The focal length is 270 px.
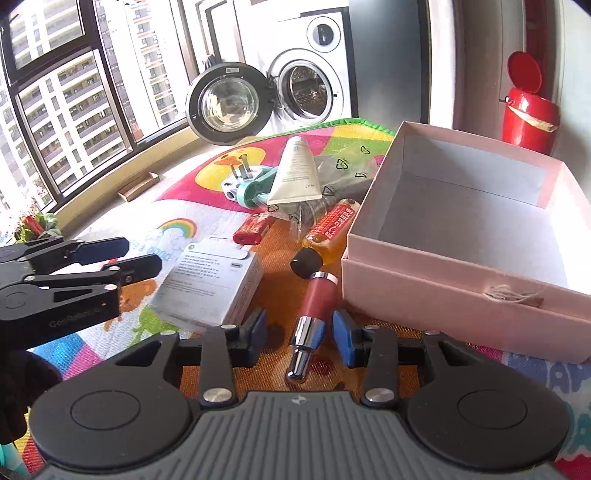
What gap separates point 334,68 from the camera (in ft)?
3.47

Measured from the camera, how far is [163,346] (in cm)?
7.7

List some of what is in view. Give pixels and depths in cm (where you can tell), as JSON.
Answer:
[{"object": "open pink box", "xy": [425, 292], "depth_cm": 13.5}, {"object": "crinkled plastic bag", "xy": [339, 178], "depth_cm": 26.1}, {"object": "amber bottle", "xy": [328, 228], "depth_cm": 20.9}, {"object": "cream tube", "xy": [298, 174], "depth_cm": 24.5}, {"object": "red flat case", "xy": [253, 230]}]

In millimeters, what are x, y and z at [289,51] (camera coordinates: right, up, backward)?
(-50, 991, -1124)

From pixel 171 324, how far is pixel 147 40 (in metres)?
2.33

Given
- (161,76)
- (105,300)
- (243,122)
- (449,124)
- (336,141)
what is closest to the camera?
(105,300)

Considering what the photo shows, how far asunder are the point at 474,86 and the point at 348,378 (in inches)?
52.13

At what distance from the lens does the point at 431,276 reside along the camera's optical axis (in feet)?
0.42

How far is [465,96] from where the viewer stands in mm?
944

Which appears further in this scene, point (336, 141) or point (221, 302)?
point (336, 141)

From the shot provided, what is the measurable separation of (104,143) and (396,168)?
85.71 inches

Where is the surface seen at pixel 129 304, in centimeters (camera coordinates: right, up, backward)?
(-15.3, -5.0, -20.9)

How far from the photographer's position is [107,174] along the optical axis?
1525mm

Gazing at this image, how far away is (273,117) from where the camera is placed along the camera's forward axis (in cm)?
150.4

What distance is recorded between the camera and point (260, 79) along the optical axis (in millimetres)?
1297

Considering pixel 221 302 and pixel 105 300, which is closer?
pixel 105 300

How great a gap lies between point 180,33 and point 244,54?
719 mm

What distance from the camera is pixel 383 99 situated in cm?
102.8
